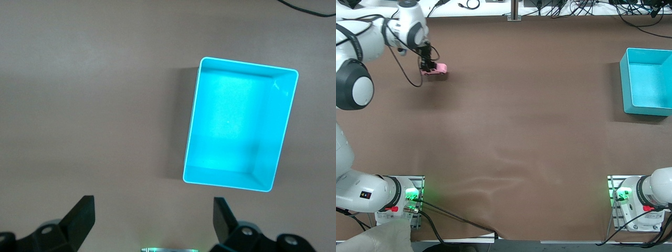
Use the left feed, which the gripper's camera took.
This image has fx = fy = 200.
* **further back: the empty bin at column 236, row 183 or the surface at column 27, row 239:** the empty bin at column 236, row 183
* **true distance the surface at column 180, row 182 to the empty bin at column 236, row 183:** 172mm
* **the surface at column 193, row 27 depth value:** 566mm
